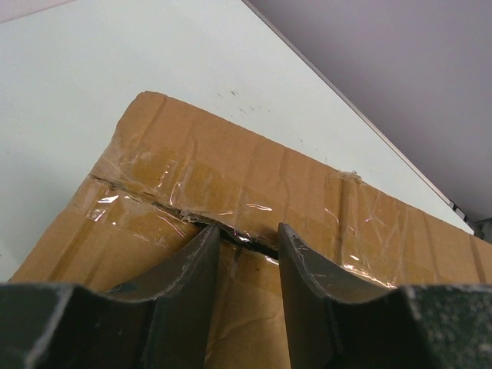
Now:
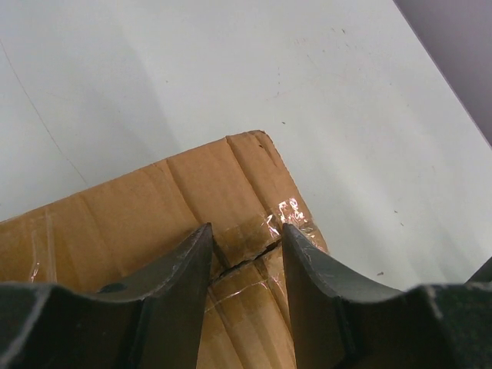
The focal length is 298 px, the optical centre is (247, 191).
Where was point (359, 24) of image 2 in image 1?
[251, 77]
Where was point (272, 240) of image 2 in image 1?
moved
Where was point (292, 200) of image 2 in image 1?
moved
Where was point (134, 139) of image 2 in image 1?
out of view
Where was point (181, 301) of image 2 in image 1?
on the gripper
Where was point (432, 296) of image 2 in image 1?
on the gripper
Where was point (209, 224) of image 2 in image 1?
moved
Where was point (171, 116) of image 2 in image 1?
hidden
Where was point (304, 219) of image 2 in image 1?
moved
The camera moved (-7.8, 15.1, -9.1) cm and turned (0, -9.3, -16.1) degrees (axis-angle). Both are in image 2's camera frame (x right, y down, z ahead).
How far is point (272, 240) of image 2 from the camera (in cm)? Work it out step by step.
Match in image 1: it moved, so can't triangulate
Estimated depth ≈ 14.9 cm
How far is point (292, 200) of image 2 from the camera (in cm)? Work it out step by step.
Match in image 1: it moved, so can't triangulate
Estimated depth ≈ 15.9 cm
